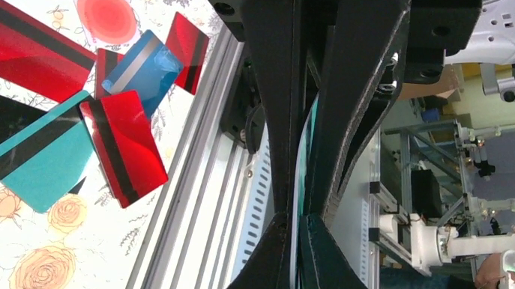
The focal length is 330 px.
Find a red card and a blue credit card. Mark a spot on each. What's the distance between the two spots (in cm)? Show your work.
Red card: at (22, 51), depth ≈ 23.6 cm
Blue credit card: at (148, 69), depth ≈ 32.5 cm
Gap across the image ≈ 5.4 cm
Depth gap = 32.5 - 23.6 = 8.9 cm
Distance = √(gap across the image² + depth gap²) = √(5.4² + 8.9²) = 10.4 cm
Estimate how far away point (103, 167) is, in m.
0.268
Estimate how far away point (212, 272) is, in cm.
34.7
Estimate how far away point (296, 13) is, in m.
0.102
